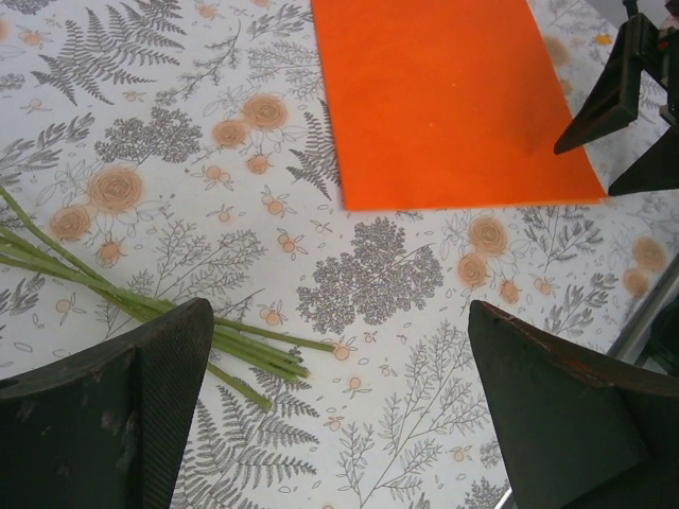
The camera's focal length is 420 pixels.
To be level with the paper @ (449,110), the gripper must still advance 31.1cm.
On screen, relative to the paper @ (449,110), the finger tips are lower.
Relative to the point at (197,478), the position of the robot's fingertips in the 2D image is higher.
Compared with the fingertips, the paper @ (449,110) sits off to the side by 11.3cm right.
